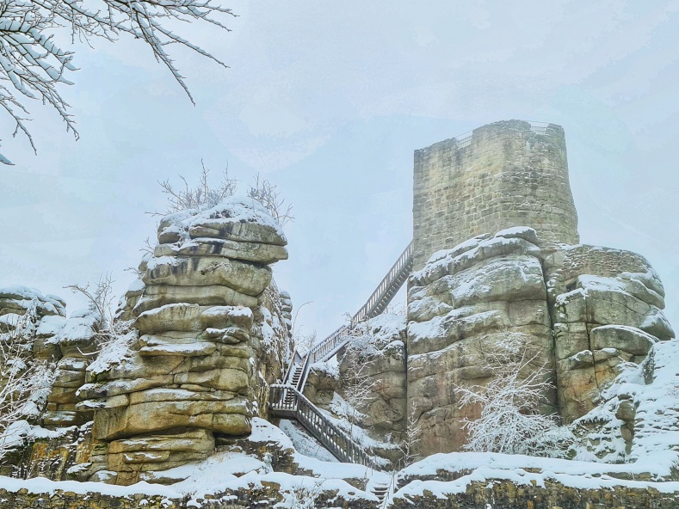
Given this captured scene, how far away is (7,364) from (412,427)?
1223cm

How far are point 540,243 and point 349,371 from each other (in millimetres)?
7846

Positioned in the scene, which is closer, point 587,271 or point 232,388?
point 232,388

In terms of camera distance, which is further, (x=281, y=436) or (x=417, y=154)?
(x=417, y=154)

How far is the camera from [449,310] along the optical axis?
20.5 m

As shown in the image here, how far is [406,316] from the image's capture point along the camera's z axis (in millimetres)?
22767

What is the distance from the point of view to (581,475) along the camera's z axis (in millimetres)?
10816

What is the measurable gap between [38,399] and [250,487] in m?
9.14

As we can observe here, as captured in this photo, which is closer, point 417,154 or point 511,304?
point 511,304

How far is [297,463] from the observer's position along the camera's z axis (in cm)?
1472

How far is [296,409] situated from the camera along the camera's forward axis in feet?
60.9

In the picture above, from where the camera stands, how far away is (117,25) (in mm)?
4625

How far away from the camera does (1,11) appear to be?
3970 millimetres

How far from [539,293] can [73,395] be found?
14.0 m

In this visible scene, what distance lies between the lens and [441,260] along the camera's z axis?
2226 cm

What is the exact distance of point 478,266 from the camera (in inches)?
820

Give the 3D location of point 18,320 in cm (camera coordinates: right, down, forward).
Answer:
(-977, 200, 1839)

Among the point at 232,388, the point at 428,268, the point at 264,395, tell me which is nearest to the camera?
the point at 232,388

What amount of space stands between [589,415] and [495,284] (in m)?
5.00

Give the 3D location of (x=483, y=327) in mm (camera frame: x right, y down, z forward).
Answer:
(4393, 2239, 19057)

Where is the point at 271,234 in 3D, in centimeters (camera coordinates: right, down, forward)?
(-194, -57, 1757)

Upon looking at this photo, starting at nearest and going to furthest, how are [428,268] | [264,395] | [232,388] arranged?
[232,388] → [264,395] → [428,268]

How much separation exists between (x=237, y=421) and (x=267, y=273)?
14.4 ft
